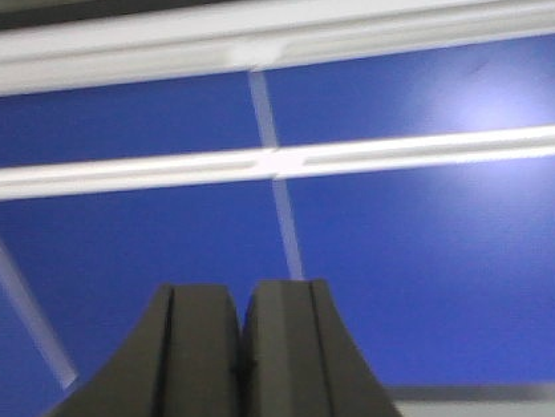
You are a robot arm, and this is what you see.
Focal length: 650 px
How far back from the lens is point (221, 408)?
0.088 metres.

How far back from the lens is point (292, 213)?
0.775 metres.

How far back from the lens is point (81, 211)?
0.784 metres.

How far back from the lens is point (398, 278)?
0.846 metres.

